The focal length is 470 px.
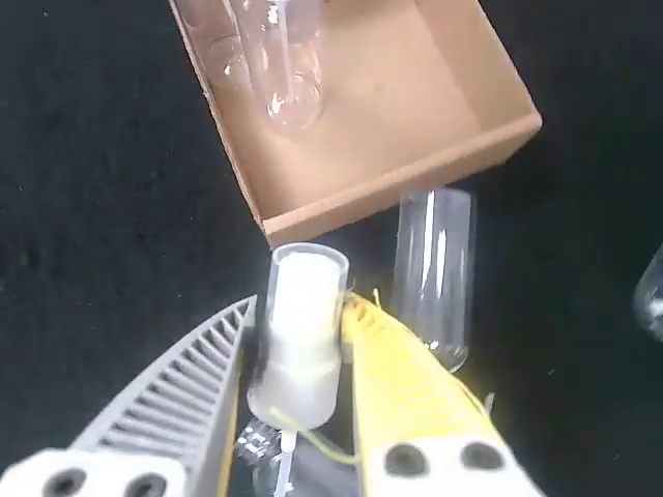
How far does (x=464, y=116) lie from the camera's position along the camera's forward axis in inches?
12.66

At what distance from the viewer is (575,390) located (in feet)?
0.899

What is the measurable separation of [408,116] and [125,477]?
11.58 inches

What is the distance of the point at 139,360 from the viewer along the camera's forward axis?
10.81 inches

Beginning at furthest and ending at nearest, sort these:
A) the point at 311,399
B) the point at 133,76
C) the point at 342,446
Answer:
the point at 133,76, the point at 342,446, the point at 311,399

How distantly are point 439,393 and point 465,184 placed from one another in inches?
9.48

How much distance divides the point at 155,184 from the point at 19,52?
0.147 metres

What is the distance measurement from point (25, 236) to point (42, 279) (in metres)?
0.031

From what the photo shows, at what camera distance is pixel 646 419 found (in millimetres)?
270

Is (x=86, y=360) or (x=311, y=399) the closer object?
(x=311, y=399)

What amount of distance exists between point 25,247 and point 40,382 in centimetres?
8.3

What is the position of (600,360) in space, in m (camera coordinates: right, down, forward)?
(0.166, 0.069, 0.278)

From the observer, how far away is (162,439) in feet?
0.261

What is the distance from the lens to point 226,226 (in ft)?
0.973

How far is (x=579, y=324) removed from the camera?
284mm

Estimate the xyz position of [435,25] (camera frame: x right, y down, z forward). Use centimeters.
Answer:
(8.1, -15.4, 33.1)

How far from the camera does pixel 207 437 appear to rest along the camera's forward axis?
81 mm

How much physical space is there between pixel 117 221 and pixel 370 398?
250 millimetres

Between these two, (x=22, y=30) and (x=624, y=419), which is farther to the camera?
(x=22, y=30)

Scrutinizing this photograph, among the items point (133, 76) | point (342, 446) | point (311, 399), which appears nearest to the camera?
point (311, 399)

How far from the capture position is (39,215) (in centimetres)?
29.9

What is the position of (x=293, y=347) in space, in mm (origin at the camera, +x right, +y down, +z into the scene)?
(-7, 27, 123)
